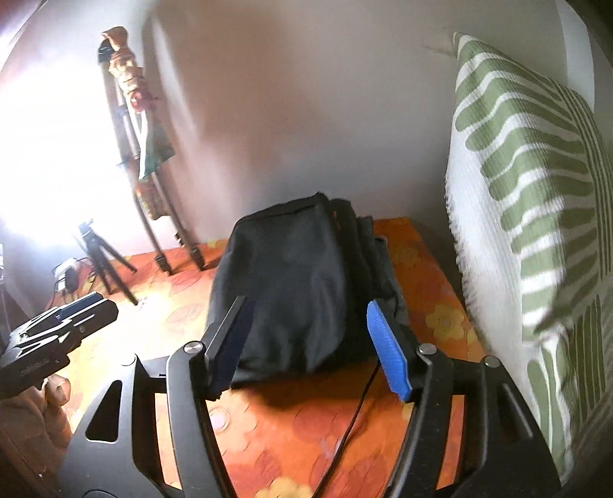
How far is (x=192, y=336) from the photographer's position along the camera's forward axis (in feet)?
1.048

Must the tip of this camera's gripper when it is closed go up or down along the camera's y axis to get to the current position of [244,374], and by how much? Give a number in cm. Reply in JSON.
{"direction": "down", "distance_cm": 10.7}

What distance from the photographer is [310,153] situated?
393 millimetres

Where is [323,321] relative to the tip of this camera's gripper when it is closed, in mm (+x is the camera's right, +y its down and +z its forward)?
(16, 43, 102)

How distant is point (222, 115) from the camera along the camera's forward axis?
338 mm

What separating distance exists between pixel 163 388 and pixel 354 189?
1.423 feet

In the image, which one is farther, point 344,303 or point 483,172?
point 483,172

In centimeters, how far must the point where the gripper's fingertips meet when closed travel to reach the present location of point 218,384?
7.2

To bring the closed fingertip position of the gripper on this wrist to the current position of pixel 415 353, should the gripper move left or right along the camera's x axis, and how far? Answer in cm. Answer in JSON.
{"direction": "right", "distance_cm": 3.7}

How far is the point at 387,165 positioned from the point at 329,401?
1.293ft

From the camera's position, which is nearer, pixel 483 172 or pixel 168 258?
pixel 483 172

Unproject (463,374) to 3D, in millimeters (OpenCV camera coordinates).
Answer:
(56, 47, 61)

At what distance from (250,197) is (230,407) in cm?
36.1

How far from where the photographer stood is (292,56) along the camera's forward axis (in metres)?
0.284

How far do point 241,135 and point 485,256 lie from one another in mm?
443

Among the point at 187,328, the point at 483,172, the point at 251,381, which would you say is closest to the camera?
the point at 251,381

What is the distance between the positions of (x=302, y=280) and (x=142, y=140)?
29.9cm

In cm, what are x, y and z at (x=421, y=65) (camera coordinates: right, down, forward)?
(19.7, -30.5, 28.6)

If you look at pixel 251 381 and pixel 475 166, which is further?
pixel 475 166

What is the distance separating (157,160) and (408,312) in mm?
430

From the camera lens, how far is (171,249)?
0.505m

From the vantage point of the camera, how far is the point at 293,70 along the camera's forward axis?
11.79 inches

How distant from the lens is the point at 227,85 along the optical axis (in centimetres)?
30.6

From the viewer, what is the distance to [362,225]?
1.074 feet

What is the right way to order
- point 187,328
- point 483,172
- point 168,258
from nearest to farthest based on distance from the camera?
point 483,172 < point 187,328 < point 168,258

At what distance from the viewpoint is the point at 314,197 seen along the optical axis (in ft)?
1.184

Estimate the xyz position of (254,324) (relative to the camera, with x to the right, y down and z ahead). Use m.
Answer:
(-0.059, 0.092, 0.252)
